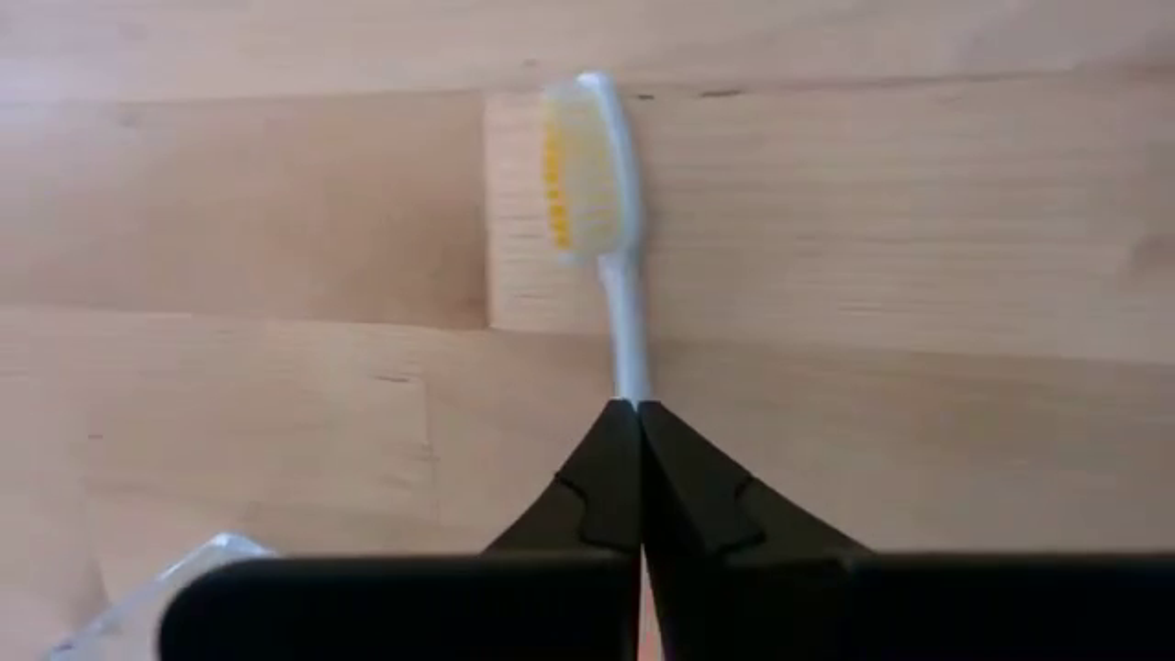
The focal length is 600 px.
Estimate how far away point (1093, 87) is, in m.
0.093
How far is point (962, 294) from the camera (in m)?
0.103
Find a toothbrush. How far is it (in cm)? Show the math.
Position in the image: (590, 156)
Edge pixels: (558, 246), (641, 235)
Size in pixels = √((641 - 558)² + (246 - 235)²) = 84 px
Real size ≈ 1.6 cm
Distance from the camera = focal length · real size / size in pixels = 600 · 1.6 / 84 = 11.4 cm
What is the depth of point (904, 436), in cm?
11.1
